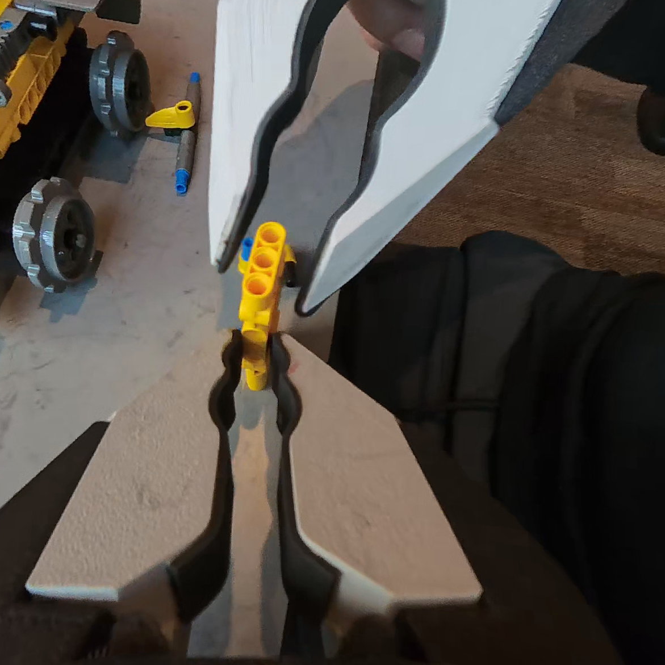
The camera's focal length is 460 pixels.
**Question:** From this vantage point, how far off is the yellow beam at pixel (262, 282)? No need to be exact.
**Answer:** The camera is 0.12 meters from the yellow beam at pixel (262, 282).

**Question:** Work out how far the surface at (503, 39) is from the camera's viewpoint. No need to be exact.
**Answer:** Around 0.11 meters.

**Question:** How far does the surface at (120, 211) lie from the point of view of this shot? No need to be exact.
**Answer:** 0.19 meters, roughly.

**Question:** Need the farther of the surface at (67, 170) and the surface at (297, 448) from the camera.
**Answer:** That would be the surface at (67, 170).

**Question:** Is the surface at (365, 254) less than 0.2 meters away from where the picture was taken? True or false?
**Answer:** true

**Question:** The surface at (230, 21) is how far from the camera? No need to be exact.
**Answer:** It's 0.12 meters away.

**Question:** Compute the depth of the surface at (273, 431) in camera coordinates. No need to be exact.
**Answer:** Estimated at 0.16 meters.

